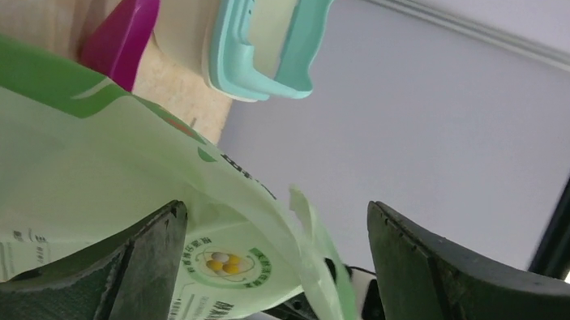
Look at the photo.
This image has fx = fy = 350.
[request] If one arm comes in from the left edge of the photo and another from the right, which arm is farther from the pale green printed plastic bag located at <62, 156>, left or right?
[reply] right
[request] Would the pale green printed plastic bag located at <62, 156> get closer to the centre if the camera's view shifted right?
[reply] no
